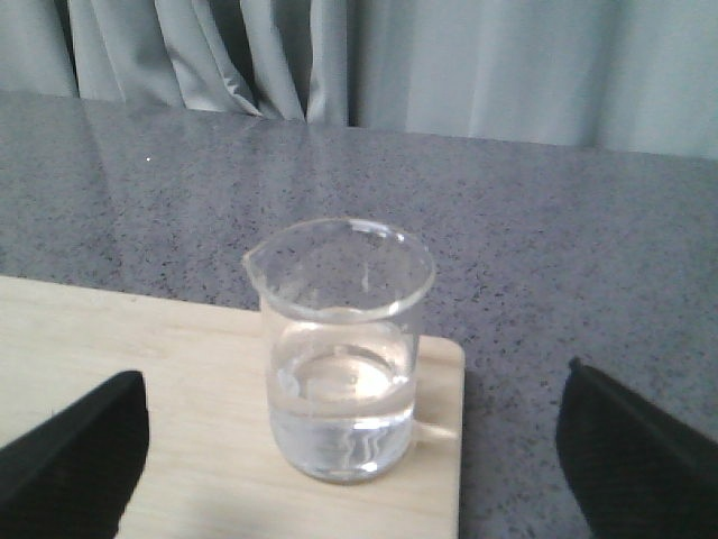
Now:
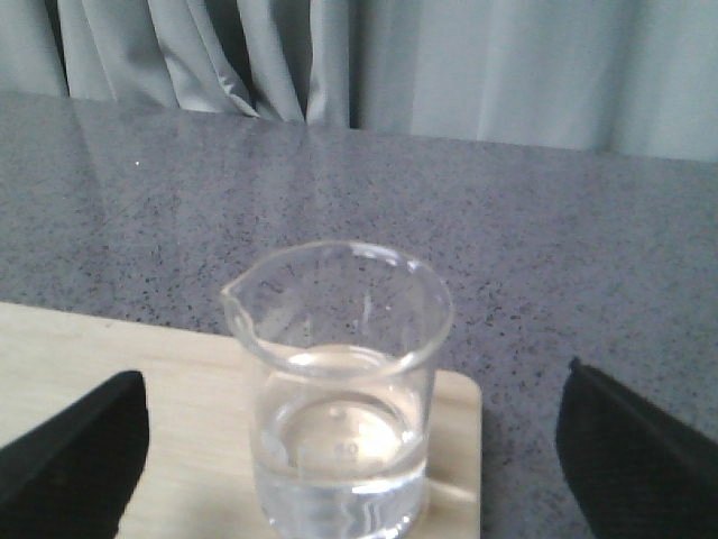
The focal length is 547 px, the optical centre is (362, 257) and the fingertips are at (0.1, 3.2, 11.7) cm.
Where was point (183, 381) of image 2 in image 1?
[203, 345]
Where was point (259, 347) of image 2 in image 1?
[276, 301]
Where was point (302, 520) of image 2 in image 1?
[311, 449]
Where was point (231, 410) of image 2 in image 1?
[248, 368]
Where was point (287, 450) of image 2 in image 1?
[299, 385]
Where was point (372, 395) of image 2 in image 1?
[368, 349]
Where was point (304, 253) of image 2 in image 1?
[310, 227]
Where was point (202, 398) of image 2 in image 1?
[221, 359]
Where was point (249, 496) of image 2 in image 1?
[265, 437]
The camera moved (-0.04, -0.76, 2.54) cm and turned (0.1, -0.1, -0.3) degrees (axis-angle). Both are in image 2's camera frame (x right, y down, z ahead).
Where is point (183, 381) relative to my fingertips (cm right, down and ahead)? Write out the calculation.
In image 1: (203, 345)
Lens distortion: small
Corrected for the turn = (203, 345) rotated by (-0.1, 0.1, 0.3) degrees = (204, 345)
Parallax in y = 345 - 381 = -36 px
Pixels from centre = 345 - 257 = 88 px
Depth = (focal length × move down - pixels from centre × move ahead) / parallax = (547 × (-0.76) - 88 × 2.54) / (-36) = (-415.72 - 223.52) / (-36) = -639.24 / (-36) = 17.8 cm
Right of the camera = (x - centre x) × depth / focal length = (183 - 362) × 17.8 / 547 = -5.8 cm
Down from the camera = (y - centre y) × depth / focal length = (381 - 257) × 17.8 / 547 = 4.0 cm
Offset = (right, down, depth) - fingertips = (-5.8, 4.0, 17.8) - (0.1, 3.2, 11.7) = (-5.9, 0.8, 6.1) cm
Is that point where the fingertips would close? no
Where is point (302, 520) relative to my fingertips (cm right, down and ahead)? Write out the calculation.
In image 1: (311, 449)
Lens distortion: small
Corrected for the turn = (311, 449) rotated by (-0.1, 0.1, 0.3) degrees = (311, 450)
Parallax in y = 450 - 520 = -70 px
Pixels from centre = 450 - 257 = 193 px
Depth = (focal length × move down - pixels from centre × move ahead) / parallax = (547 × (-0.76) - 193 × 2.54) / (-70) = (-415.72 - 490.22) / (-70) = -905.94 / (-70) = 12.9 cm
Right of the camera = (x - centre x) × depth / focal length = (302 - 362) × 12.9 / 547 = -1.4 cm
Down from the camera = (y - centre y) × depth / focal length = (520 - 257) × 12.9 / 547 = 6.2 cm
Offset = (right, down, depth) - fingertips = (-1.4, 6.2, 12.9) - (0.1, 3.2, 11.7) = (-1.5, 3.0, 1.2) cm
Is that point where the fingertips would close? no
